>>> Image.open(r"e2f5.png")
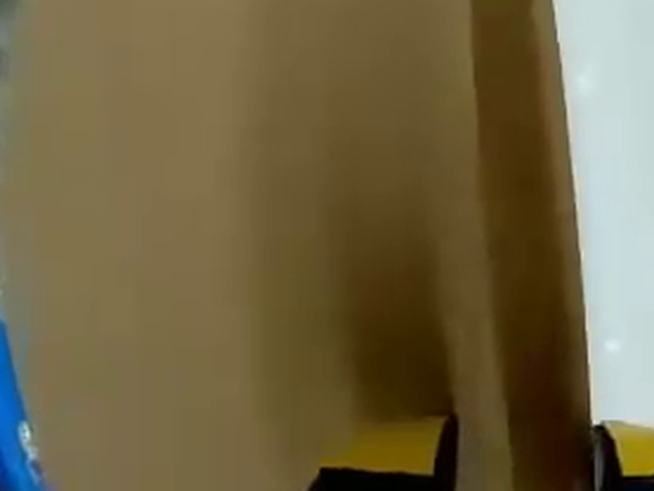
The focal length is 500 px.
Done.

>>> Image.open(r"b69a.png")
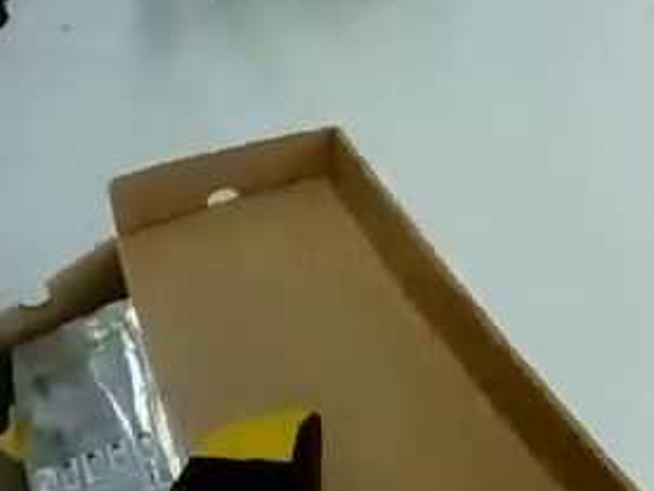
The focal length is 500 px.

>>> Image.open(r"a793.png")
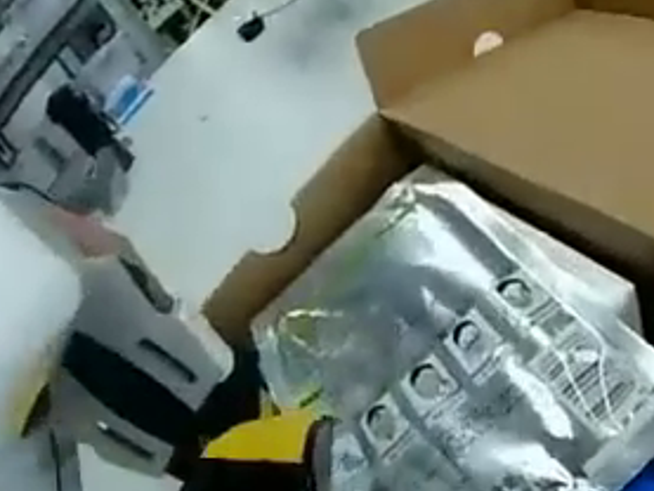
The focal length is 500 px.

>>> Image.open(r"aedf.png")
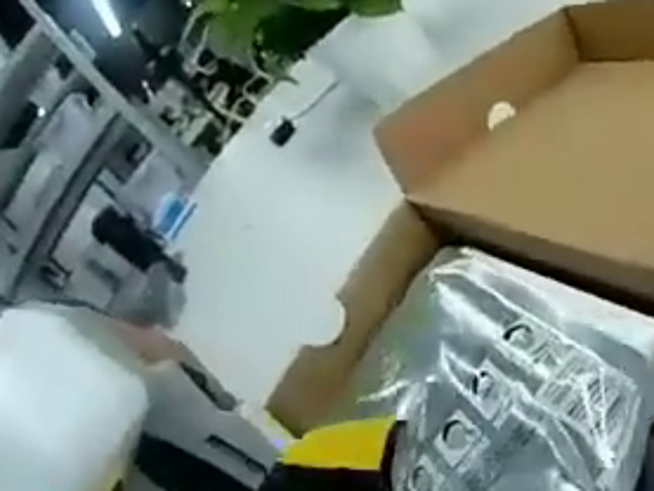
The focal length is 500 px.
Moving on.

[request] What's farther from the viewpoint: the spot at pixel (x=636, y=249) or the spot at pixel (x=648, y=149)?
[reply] The spot at pixel (x=648, y=149)
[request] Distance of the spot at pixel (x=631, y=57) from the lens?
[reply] 22.8 centimetres
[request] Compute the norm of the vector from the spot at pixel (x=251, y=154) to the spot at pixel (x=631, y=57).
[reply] 107.7 centimetres
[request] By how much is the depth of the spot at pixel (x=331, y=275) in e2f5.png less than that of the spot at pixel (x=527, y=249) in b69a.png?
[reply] 21.2 centimetres
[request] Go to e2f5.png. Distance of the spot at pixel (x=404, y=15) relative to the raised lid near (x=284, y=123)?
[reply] 4.5 centimetres
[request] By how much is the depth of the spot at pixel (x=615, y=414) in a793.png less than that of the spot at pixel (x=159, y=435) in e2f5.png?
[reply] 3.5 centimetres
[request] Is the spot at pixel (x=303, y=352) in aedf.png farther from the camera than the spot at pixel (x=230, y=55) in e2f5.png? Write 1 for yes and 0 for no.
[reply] 1
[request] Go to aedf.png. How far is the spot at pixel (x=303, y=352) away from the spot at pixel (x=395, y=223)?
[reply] 8.0 centimetres
